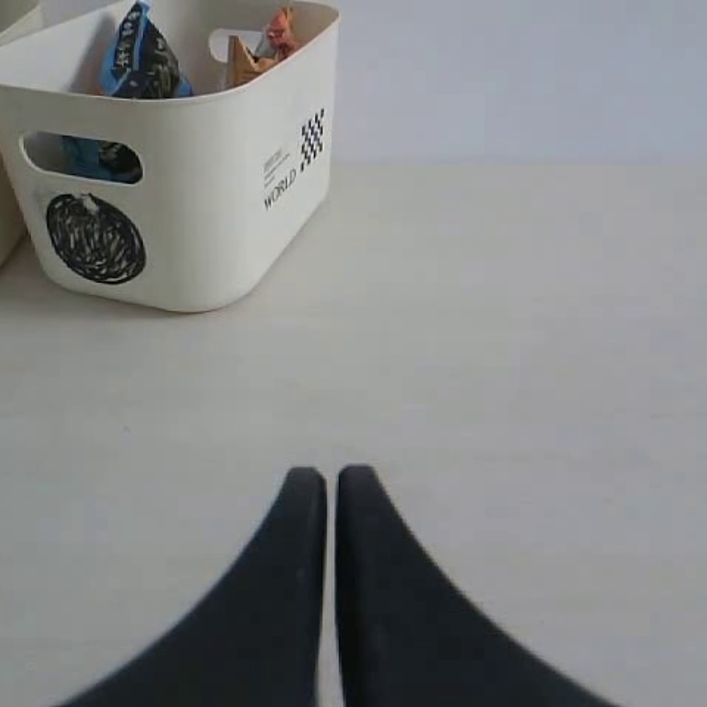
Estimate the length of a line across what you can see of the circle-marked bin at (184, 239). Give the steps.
True size: about 23.0 cm
Edge pixels: (3, 156), (329, 156)
Size in pixels = 329 - 3 = 326 px
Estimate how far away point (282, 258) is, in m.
0.527
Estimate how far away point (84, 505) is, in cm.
34.2
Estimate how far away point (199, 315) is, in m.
0.469
